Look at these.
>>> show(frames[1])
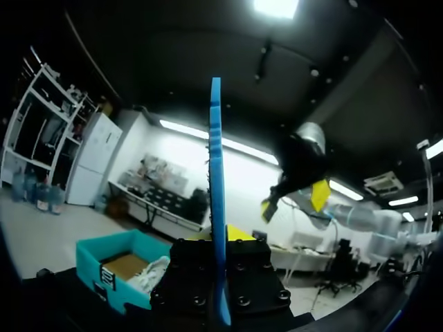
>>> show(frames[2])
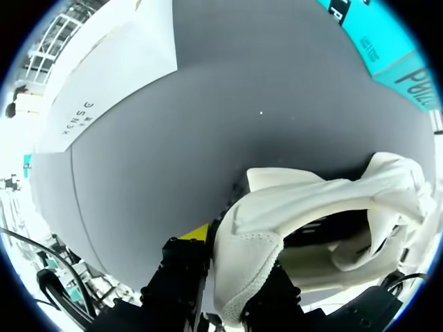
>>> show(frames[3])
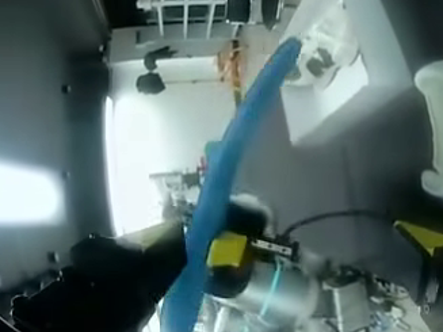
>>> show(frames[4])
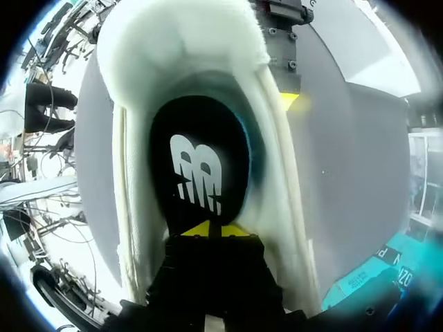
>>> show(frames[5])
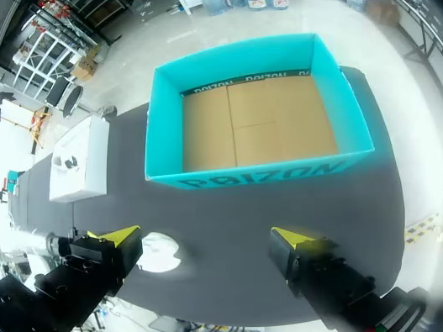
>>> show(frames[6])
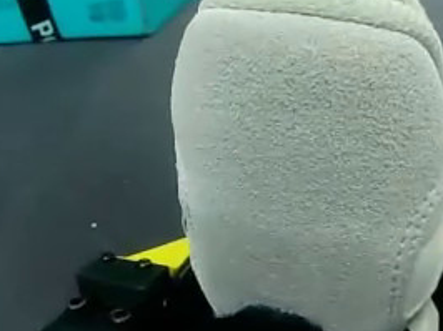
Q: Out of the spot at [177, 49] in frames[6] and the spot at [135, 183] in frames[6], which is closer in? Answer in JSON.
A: {"value": "spot at [135, 183] in frames[6]"}
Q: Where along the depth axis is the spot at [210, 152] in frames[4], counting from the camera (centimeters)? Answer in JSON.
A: {"value_cm": 11}
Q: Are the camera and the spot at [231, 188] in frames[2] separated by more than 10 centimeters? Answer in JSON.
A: {"value": true}
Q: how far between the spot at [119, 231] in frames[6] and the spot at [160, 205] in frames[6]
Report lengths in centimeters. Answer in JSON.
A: {"value_cm": 3}
